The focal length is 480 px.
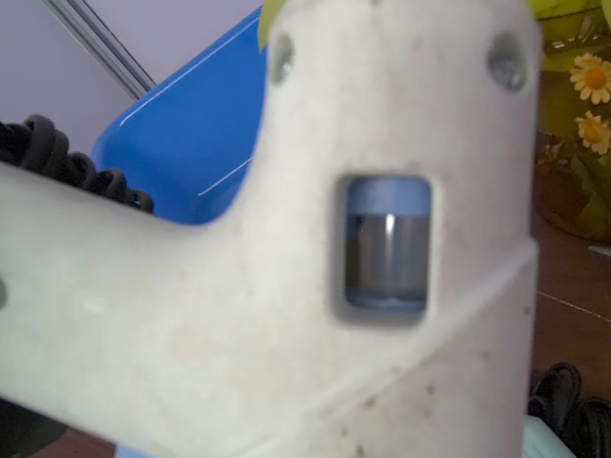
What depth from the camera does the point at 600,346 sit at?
27.3 cm

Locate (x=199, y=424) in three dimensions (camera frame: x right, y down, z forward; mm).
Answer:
(-14, 25, 67)

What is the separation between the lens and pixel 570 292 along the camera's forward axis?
0.305 meters

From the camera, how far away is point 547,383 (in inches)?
9.96

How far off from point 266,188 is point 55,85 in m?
0.763

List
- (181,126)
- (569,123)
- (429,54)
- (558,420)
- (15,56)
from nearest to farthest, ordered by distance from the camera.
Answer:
(429,54) → (558,420) → (569,123) → (181,126) → (15,56)

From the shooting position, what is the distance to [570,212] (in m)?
0.314

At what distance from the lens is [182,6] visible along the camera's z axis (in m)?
0.663

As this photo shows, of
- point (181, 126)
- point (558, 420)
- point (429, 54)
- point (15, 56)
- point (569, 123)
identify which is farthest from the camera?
point (15, 56)

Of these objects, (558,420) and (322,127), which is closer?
(322,127)

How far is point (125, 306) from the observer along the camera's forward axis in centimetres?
7.0

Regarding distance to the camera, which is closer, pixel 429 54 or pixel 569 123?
pixel 429 54

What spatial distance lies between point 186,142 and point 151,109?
0.050 metres

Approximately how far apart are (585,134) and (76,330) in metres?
0.274

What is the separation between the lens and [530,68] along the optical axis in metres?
0.057

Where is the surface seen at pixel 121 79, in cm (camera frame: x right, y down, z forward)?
(-27.0, -20.7, 78.8)

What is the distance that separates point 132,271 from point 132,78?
0.784 m

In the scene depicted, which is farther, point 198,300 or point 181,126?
point 181,126

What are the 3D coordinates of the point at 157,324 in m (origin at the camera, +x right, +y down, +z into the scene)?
(-0.020, 0.012, 0.068)

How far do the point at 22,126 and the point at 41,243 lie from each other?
4.13 inches

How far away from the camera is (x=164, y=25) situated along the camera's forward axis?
0.700 m

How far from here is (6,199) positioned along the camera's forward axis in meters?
0.080
